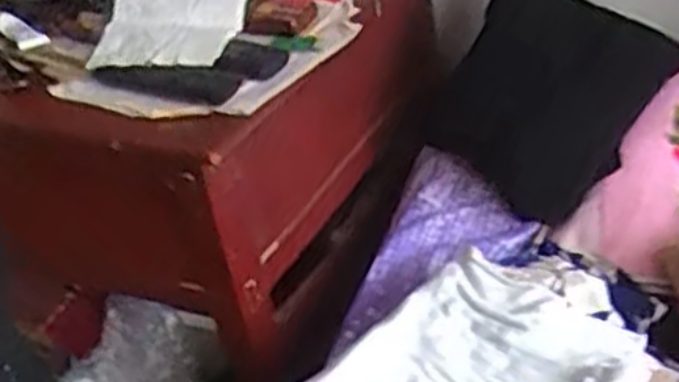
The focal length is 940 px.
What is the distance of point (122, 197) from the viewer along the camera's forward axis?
33.89 inches

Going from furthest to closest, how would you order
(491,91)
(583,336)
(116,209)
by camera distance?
(491,91) > (116,209) > (583,336)

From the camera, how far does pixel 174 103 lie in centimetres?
82.3

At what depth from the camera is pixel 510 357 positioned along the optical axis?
2.538ft

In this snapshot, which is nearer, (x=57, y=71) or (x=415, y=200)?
(x=57, y=71)

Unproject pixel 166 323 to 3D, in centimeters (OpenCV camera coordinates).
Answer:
(-20.7, 15.9, 113.8)

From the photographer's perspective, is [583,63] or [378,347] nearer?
[378,347]

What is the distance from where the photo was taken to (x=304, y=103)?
0.95 metres

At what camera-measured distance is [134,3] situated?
0.93m

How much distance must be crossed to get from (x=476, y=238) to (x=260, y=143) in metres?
0.24

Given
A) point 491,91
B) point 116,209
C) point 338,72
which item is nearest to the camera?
point 116,209

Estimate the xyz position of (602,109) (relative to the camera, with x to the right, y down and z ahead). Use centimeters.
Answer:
(30.7, -9.5, 108.6)

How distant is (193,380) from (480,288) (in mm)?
443

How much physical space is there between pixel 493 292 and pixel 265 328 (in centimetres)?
24.4

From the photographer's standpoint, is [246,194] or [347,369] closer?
[347,369]

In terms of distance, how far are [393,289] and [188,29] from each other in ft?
1.07

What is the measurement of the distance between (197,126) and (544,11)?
45.5 cm

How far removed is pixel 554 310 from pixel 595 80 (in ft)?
1.20

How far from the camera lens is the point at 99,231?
0.90 metres

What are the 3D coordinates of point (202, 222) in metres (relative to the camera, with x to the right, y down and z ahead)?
(-0.120, 0.028, 0.837)

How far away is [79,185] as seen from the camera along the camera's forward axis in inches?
34.32

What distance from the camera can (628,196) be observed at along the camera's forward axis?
90.6 centimetres

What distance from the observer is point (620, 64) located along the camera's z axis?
101.2 centimetres
